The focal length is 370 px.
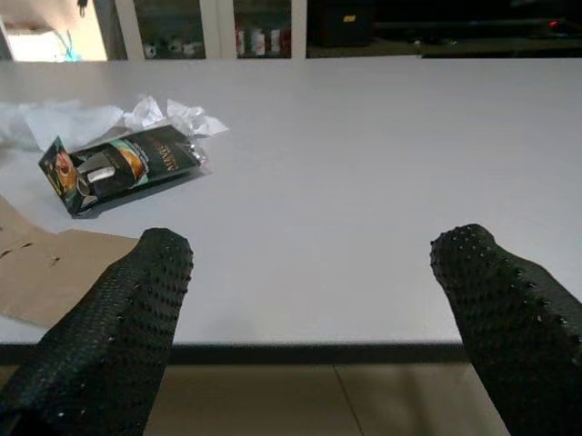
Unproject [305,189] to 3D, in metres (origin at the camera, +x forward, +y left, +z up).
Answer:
(0.264, -0.012, 0.017)

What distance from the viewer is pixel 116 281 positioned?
0.067 meters

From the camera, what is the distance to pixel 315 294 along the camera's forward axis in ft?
0.582

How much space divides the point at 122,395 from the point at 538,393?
0.072 metres

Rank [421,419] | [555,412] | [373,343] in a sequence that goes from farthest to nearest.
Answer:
[421,419], [373,343], [555,412]

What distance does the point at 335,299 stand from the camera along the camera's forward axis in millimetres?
175

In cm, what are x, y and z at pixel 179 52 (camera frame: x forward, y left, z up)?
(135.2, 40.6, 60.0)

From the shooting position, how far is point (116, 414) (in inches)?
2.38

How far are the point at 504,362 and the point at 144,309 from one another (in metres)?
0.071

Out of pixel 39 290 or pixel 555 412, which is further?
pixel 39 290

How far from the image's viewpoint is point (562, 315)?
0.061m

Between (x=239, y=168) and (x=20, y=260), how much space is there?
0.156 metres

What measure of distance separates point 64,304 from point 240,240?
0.303ft

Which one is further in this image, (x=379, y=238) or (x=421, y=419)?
(x=421, y=419)

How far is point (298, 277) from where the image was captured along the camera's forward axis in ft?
0.616

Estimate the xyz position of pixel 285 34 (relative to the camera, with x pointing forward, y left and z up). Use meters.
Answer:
(1.391, 0.011, 0.683)

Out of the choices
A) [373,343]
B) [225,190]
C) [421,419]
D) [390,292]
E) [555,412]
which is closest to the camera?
[555,412]

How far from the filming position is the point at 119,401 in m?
0.061

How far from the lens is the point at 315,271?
0.191m

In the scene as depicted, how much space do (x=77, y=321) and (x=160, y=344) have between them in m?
0.021

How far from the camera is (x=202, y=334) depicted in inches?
6.29

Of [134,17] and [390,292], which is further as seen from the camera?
[134,17]

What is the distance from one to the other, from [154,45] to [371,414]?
4.402 ft
